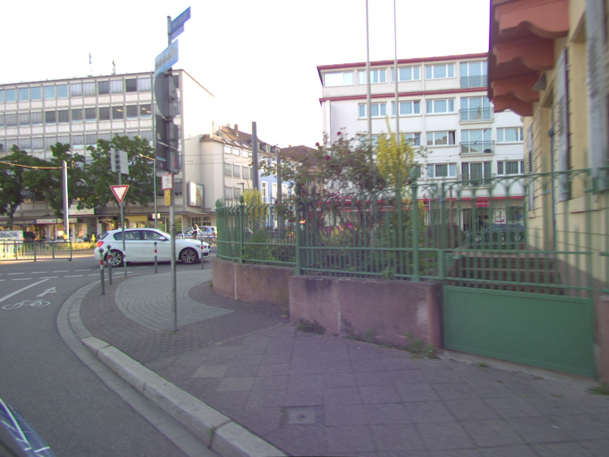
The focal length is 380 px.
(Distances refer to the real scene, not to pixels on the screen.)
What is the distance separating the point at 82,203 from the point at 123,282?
36029 millimetres

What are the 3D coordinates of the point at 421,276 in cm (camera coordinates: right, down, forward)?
(125, 49, 403)

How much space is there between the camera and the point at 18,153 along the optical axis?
143 ft

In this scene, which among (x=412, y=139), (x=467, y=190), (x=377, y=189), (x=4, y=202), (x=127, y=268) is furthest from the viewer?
(x=4, y=202)

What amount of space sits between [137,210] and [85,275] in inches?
1430

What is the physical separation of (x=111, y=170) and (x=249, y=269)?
39.2 m

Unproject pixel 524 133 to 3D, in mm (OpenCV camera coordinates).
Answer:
(6515, -2741, 11090)

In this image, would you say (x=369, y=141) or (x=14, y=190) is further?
(x=14, y=190)

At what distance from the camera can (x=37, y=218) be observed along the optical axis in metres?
46.0

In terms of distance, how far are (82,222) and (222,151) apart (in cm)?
1904

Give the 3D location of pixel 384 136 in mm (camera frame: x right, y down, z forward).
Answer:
(1046, -1164, 4930)

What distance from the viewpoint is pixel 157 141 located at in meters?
4.89

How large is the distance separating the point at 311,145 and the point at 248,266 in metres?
2.58

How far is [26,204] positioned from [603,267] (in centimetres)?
5867

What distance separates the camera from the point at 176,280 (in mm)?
9997

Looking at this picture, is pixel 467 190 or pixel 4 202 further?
pixel 4 202

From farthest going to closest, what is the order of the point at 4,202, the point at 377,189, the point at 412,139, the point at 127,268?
the point at 4,202 → the point at 127,268 → the point at 377,189 → the point at 412,139

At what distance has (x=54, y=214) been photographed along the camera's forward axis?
138 ft

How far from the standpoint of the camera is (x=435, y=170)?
12.9ft

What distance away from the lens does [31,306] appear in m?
7.44

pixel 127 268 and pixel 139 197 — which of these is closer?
pixel 127 268

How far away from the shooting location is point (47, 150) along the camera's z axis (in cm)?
4789

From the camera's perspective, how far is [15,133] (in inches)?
1912
